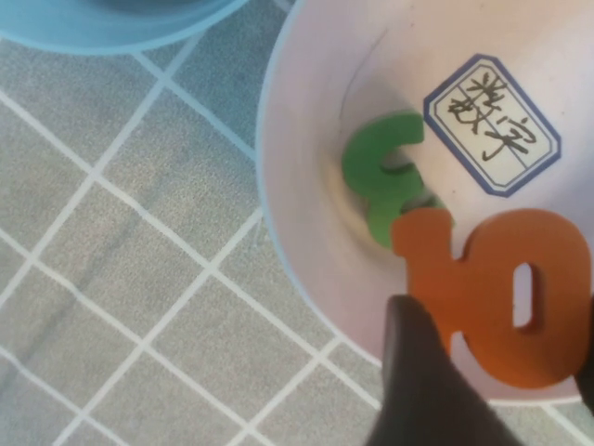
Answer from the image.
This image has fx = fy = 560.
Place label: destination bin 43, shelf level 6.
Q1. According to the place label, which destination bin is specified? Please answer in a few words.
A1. Bin 43

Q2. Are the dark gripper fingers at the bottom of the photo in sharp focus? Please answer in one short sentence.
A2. No, the dark gripper fingers appear blurred.

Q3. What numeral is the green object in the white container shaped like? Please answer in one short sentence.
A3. The green object is shaped like the numeral three.

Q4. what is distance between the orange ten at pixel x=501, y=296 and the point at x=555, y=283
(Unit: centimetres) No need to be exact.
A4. 1

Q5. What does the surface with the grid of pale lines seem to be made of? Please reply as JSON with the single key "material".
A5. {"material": "fabric"}

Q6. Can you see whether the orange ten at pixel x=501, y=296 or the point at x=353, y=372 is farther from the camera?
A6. point at x=353, y=372

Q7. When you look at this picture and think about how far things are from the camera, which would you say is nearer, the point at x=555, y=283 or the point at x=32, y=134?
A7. point at x=555, y=283

